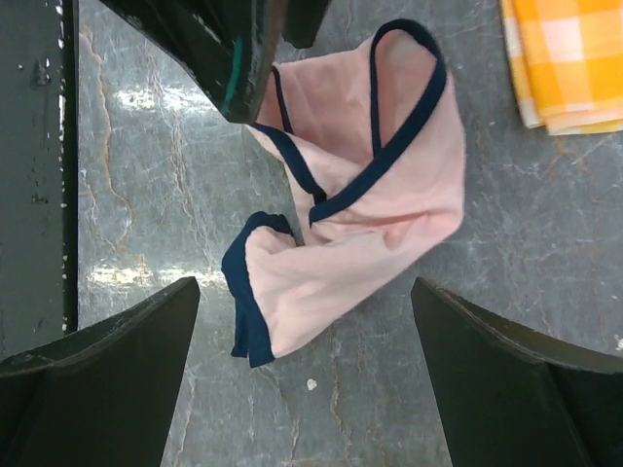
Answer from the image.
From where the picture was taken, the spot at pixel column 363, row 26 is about 8.9 inches away.
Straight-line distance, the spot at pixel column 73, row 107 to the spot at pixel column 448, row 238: 9.6 inches.
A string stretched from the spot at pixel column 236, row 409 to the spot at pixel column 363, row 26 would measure 9.9 inches.
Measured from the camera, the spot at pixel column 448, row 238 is 9.4 inches away.
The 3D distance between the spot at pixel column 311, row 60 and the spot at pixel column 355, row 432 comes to 9.3 inches.
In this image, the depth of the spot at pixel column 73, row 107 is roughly 9.0 inches.
